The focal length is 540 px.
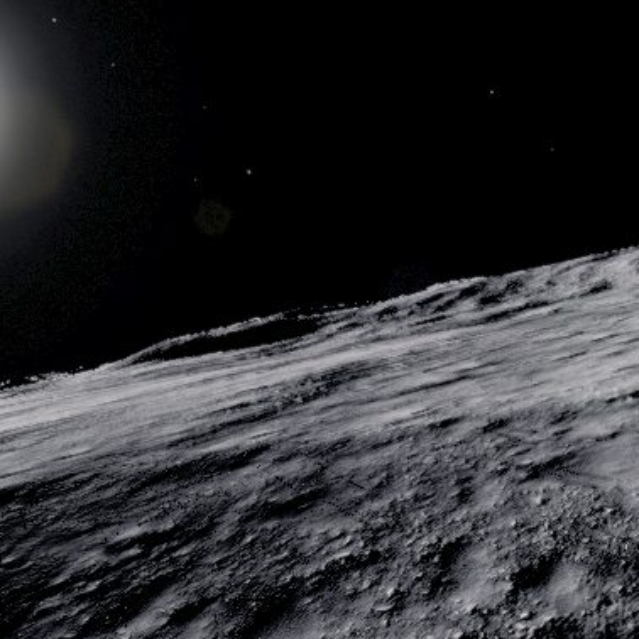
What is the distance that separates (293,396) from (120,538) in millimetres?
9345

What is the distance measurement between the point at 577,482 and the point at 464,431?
108 inches

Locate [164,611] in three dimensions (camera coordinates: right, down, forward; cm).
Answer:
(-199, 367, 737)

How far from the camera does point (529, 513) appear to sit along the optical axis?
7311 mm

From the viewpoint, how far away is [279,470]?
10.8 m

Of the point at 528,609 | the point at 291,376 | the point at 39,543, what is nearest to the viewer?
the point at 528,609

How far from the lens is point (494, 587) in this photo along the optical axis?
618cm

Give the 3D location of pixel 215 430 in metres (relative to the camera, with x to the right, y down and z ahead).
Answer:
(-2.92, 3.02, 15.47)

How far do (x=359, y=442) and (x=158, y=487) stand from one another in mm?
4207

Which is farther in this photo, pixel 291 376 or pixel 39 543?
pixel 291 376

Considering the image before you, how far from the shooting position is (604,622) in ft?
17.5

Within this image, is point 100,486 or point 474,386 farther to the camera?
point 474,386

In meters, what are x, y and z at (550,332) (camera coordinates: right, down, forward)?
(8.87, 0.42, 21.53)

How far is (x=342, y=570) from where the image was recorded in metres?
7.23

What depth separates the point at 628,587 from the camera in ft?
18.6

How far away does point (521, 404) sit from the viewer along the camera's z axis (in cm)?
1087

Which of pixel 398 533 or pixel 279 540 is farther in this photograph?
pixel 279 540

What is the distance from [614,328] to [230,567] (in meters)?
15.3

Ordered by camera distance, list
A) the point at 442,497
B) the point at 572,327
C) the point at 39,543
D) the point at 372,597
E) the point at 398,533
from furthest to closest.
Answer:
the point at 572,327 → the point at 39,543 → the point at 442,497 → the point at 398,533 → the point at 372,597

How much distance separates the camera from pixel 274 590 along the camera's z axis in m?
7.19

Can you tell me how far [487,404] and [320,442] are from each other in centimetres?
350

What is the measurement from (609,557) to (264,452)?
23.3 ft

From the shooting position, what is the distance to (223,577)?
7768 mm
